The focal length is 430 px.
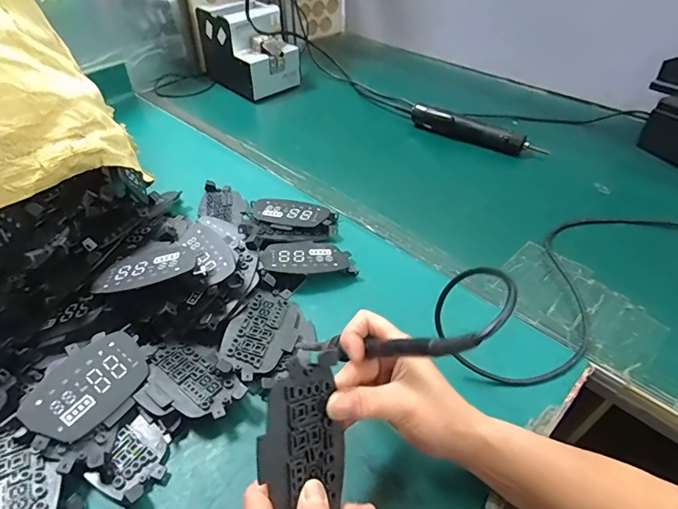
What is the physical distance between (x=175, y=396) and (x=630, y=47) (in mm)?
1353

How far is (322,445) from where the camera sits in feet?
0.966

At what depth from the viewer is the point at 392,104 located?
86.0 cm

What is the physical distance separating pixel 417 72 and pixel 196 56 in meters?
0.510

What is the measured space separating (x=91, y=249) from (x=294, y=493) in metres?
0.329

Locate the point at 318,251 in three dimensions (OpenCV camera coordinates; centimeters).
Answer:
(-2.6, -0.4, 52.6)

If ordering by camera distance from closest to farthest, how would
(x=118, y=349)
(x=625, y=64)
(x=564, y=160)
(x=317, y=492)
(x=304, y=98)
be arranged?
(x=317, y=492), (x=118, y=349), (x=564, y=160), (x=304, y=98), (x=625, y=64)

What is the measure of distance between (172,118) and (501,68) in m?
1.071

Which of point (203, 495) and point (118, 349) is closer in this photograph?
point (203, 495)

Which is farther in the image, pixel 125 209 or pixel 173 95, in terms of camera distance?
pixel 173 95

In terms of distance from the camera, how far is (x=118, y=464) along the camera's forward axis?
0.349m

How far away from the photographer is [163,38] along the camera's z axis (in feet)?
2.930

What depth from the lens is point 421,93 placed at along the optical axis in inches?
34.67

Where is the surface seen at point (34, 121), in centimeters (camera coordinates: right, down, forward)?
(-29.4, -12.8, 40.4)

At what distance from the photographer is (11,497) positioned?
0.308 m

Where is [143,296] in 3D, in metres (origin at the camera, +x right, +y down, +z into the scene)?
(-0.206, 0.044, 0.446)

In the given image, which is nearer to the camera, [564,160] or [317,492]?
[317,492]

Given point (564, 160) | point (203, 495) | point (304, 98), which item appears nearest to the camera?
point (203, 495)

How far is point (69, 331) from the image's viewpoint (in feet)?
1.325

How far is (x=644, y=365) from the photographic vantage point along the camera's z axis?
1.438 ft

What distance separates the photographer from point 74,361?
374 mm

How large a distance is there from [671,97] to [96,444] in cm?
87.8

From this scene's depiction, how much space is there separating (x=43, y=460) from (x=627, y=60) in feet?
4.842
